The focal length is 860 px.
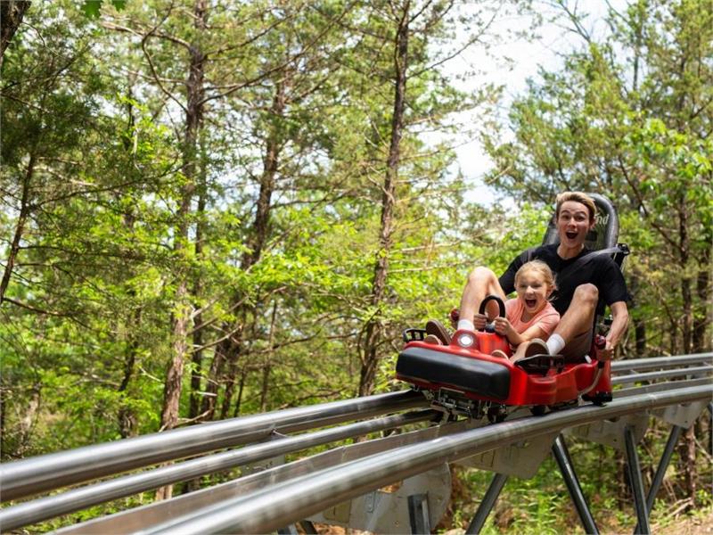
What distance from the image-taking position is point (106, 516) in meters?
2.16

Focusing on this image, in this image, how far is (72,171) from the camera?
845 cm

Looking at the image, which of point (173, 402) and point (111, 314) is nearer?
point (111, 314)

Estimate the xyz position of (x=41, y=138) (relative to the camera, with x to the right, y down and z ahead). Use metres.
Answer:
(-2.84, -1.16, 7.73)

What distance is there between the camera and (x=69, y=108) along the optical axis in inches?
307

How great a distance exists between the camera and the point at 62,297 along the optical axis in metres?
9.07

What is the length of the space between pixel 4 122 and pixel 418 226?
27.4ft

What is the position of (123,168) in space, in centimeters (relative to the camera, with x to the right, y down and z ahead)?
(-236, -100, 867)

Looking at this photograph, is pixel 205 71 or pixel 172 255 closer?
pixel 172 255

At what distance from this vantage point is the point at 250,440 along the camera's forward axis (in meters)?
3.18

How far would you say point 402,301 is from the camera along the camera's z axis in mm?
13477

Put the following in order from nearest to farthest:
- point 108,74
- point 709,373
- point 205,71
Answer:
point 709,373 < point 108,74 < point 205,71

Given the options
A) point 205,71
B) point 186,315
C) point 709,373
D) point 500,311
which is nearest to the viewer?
point 500,311

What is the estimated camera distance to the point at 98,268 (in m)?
9.20

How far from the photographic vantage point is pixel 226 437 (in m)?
2.95

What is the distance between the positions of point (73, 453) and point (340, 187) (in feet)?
48.0

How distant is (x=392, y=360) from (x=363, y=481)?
32.4 ft

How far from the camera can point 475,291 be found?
188 inches

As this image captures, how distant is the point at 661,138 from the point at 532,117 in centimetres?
614

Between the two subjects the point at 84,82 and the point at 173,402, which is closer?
the point at 84,82

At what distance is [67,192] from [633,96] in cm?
998

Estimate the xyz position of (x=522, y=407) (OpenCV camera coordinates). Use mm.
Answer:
(884, 747, 4555)

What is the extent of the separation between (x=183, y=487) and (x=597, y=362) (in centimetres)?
1274
